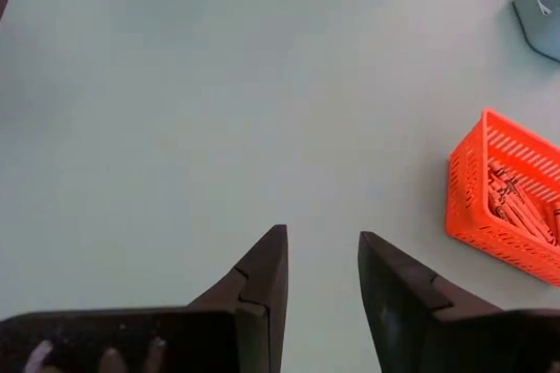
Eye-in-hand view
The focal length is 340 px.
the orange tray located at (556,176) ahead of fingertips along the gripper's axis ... 20.3 cm.
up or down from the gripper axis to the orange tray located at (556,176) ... Down.
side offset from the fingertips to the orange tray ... Right 23.5 cm.
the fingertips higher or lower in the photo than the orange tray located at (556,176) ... Lower.
